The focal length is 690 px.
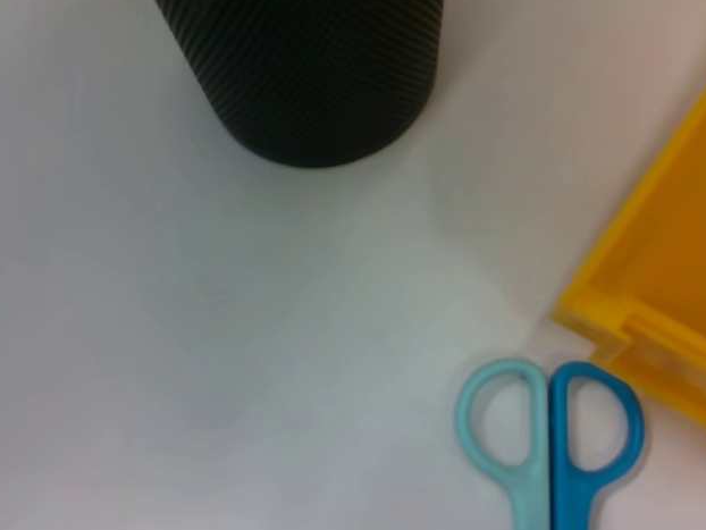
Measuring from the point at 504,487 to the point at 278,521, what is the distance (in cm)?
6.4

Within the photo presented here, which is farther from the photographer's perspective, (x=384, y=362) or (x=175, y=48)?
(x=175, y=48)

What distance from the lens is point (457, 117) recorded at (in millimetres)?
226

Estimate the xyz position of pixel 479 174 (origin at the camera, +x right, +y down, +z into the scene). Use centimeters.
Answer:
(4.1, -2.9, 22.0)

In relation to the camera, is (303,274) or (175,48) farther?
(175,48)

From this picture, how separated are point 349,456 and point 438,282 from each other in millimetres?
59

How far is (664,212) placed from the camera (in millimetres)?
206

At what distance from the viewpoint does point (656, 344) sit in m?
0.15

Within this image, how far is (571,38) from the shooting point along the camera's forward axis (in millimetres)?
231

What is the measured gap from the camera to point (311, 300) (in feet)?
0.70

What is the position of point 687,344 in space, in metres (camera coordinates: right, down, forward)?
(0.070, 0.017, 0.144)

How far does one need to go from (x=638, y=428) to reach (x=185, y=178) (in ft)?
0.52

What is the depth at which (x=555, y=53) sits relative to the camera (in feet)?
0.75

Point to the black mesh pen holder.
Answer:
(308, 72)

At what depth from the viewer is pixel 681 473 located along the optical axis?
190mm

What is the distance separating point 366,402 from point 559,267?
72 mm

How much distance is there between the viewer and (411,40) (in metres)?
0.18
